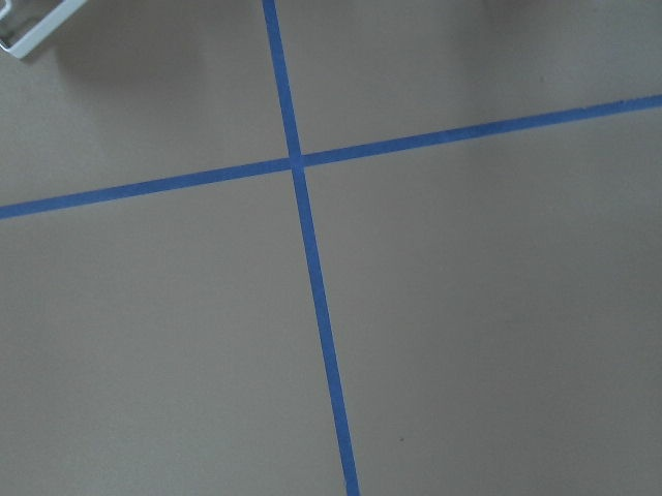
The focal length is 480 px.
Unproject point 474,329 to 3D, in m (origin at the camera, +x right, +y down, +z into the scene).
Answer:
(0.112, 0.062, 0.378)

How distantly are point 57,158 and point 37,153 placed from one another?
0.016 metres

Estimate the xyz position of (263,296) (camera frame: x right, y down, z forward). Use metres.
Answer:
(-0.054, 0.036, 0.378)

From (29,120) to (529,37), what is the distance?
404mm

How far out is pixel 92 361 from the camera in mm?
375

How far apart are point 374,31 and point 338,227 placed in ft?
0.525

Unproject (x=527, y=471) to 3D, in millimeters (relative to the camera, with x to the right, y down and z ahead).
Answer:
(153, 173, 375)

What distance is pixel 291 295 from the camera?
0.378 metres

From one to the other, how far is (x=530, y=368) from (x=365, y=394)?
131 mm

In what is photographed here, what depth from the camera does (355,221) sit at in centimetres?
38.0

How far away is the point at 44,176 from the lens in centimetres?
37.9

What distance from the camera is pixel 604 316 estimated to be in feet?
1.241

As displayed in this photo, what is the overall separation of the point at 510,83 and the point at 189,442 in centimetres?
38.0

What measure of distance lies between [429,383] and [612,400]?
144mm

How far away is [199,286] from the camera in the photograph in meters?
0.377

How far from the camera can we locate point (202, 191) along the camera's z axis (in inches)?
14.95

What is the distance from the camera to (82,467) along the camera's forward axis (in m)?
0.373

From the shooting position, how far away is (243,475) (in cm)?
37.3
